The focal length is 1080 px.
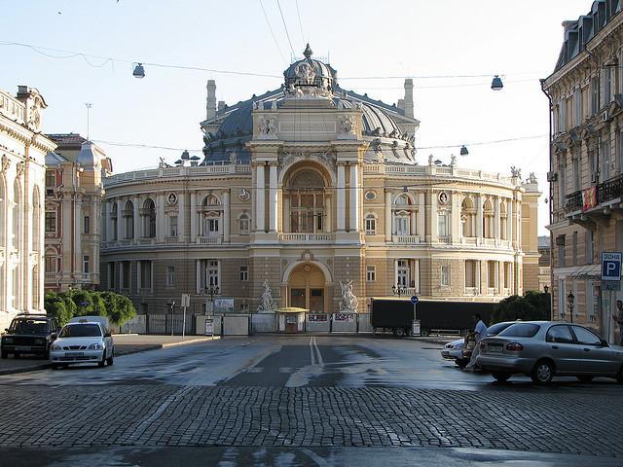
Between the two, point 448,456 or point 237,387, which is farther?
point 237,387

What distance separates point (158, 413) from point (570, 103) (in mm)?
36780

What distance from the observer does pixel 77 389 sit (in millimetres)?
23266

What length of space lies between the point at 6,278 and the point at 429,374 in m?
32.1

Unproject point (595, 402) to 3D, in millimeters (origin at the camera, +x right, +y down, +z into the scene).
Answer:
(5604, 3335, 21359)

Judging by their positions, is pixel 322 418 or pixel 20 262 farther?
pixel 20 262

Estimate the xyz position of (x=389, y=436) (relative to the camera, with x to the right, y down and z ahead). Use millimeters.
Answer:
(1107, 2866, 15273)

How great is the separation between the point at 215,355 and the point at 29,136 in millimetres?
21283

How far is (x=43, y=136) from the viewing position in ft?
201

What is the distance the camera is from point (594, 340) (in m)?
26.7

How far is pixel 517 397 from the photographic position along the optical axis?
2194 centimetres

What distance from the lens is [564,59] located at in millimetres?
52688

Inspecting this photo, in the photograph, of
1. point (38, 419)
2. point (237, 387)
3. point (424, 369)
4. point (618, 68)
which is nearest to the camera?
point (38, 419)

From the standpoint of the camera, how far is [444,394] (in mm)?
21969

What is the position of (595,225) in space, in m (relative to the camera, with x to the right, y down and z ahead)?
(12.04, -0.35, 45.91)

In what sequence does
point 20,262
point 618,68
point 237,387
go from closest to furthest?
point 237,387 → point 618,68 → point 20,262

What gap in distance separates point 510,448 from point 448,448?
840mm

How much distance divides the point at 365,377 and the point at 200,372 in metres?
5.19

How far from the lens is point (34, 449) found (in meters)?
13.8

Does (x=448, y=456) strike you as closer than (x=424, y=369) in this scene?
Yes

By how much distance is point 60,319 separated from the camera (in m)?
66.6

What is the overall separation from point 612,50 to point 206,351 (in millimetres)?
22004

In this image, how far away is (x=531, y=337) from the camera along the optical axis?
25.9 m
